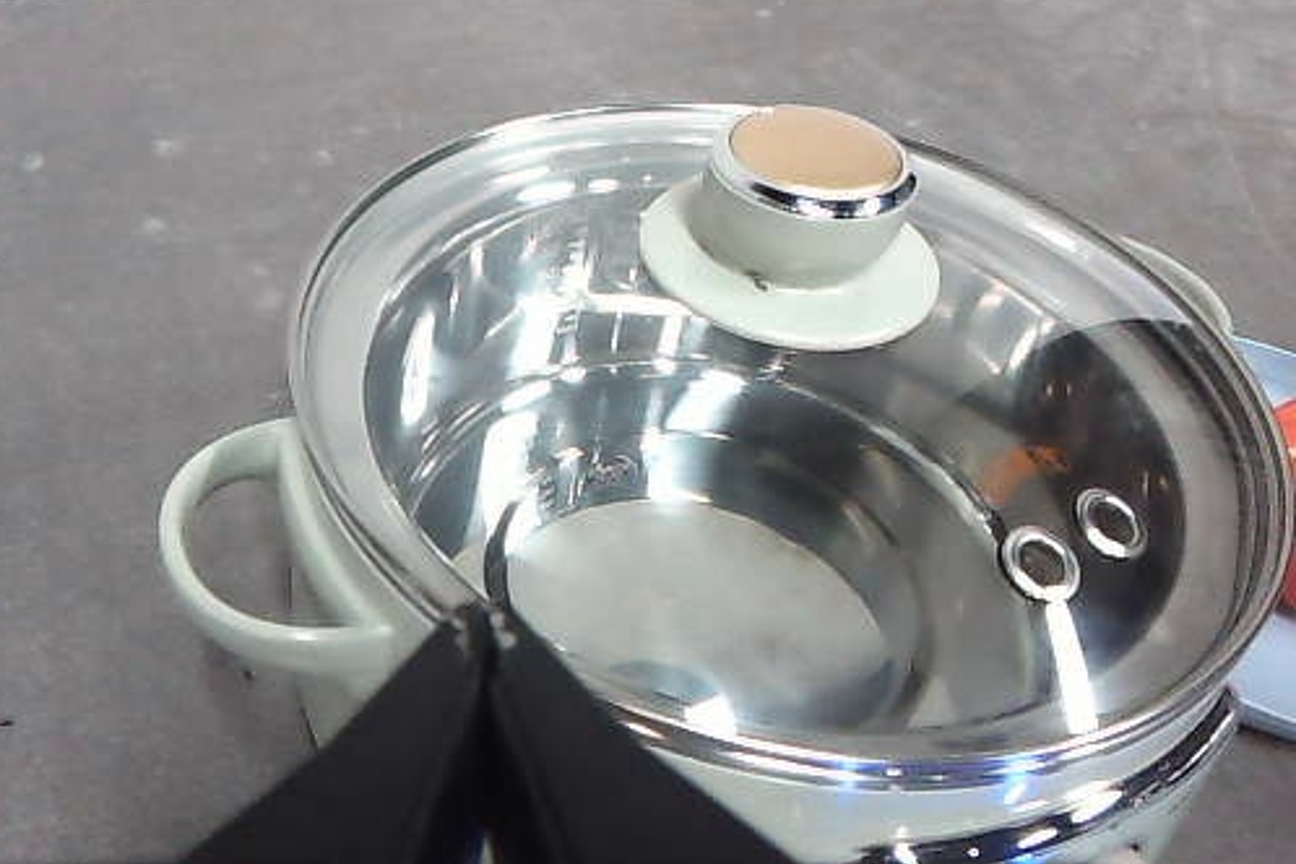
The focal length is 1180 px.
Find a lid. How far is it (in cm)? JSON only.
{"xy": [969, 532], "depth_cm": 34.1}
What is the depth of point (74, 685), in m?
0.373
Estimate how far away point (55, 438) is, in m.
0.452
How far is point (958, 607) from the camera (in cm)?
33.7
